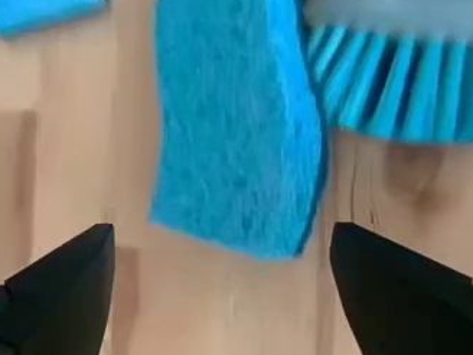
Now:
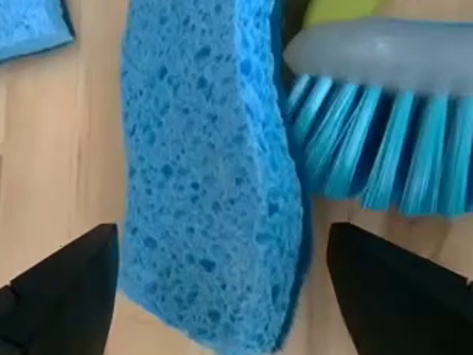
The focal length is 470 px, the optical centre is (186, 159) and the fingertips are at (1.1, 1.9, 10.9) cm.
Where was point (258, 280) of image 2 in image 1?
[286, 190]
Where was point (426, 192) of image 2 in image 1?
[423, 123]
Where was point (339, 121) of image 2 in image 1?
[352, 64]
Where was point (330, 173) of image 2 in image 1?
[344, 107]
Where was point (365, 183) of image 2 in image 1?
[372, 116]
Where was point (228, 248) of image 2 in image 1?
[258, 167]
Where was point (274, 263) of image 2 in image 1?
[299, 175]
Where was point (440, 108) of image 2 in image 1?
[436, 52]
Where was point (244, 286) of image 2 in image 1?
[273, 195]
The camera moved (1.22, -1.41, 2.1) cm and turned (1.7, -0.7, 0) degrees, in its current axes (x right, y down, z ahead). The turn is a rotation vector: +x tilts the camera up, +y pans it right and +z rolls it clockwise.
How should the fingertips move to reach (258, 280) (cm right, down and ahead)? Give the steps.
Match in image 1: (286, 190)
Lens distortion: small
With the camera's turn undone = (286, 190) rotated by (-1.7, 0.7, 0) degrees = (292, 204)
Disparity in y = 204 − 280 = -76 px
Pixels from centre = 204 − 159 = 45 px
Depth = (focal length × move down − pixels from centre × move ahead) ÷ disparity = (470 × (-1.41) − 45 × 2.1) ÷ (-76) = (-662.7 − 94.5) ÷ (-76) = -757.2 ÷ (-76) = 10.0 cm
Right of the camera = (x − centre x) × depth ÷ focal length = (258 − 186) × 10.0 ÷ 470 = 1.5 cm
Down from the camera = (y − centre y) × depth ÷ focal length = (280 − 159) × 10.0 ÷ 470 = 2.6 cm
Offset = (right, down, depth) − fingertips = (1.5, 2.6, 10.0) − (1.1, 1.9, 10.9) = (0.4, 0.7, -0.9) cm
Between the fingers? yes
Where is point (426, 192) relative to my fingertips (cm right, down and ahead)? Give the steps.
Match in image 1: (423, 123)
Lens distortion: small
With the camera's turn undone = (423, 123) rotated by (-1.7, 0.7, 0) degrees = (430, 137)
Disparity in y = 137 − 192 = -55 px
Pixels from centre = 137 − 159 = -22 px
Depth = (focal length × move down − pixels from centre × move ahead) ÷ disparity = (470 × (-1.41) − (-22) × 2.1) ÷ (-55) = (-662.7 − (-46.2)) ÷ (-55) = -616.5 ÷ (-55) = 11.2 cm
Right of the camera = (x − centre x) × depth ÷ focal length = (426 − 186) × 11.2 ÷ 470 = 5.7 cm
Down from the camera = (y − centre y) × depth ÷ focal length = (192 − 159) × 11.2 ÷ 470 = 0.8 cm
Offset = (right, down, depth) − fingertips = (5.7, 0.8, 11.2) − (1.1, 1.9, 10.9) = (4.6, -1.1, 0.3) cm
Between the fingers? maybe
